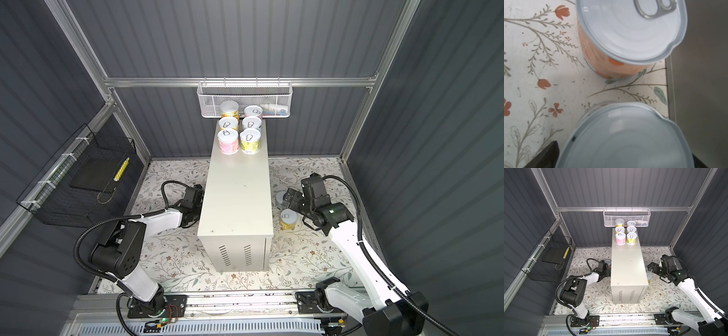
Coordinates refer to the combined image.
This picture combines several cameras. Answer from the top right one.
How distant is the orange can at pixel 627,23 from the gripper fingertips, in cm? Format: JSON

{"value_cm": 8.7}

